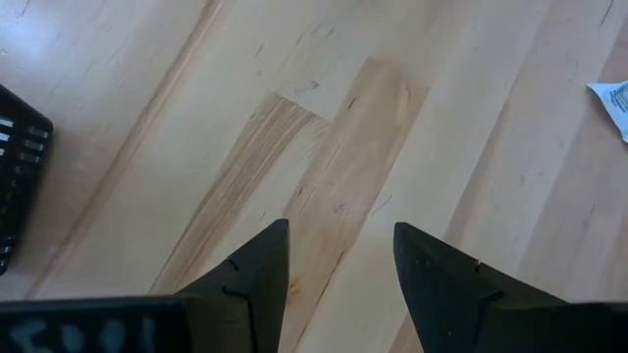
[request] How far left/right must the TCP travel to sit in line with the black basket at pixel (25, 126)?
A. right: 15.4 cm
B. left: 15.4 cm
[reply] B
[request] Which way should I jog the tool to line it up with the narrow pale white-green strip packet, left or right?
A. right
B. left
[reply] A
[request] how far up or down should you move the gripper, in its own frame, to line up on the black basket at pixel (25, 126)?
A. down: 2.7 cm
B. up: 2.7 cm
[reply] B
[request] How far must the end effector move forward until its tips are level with the narrow pale white-green strip packet?
A. 18.6 cm
B. 10.1 cm
[reply] B
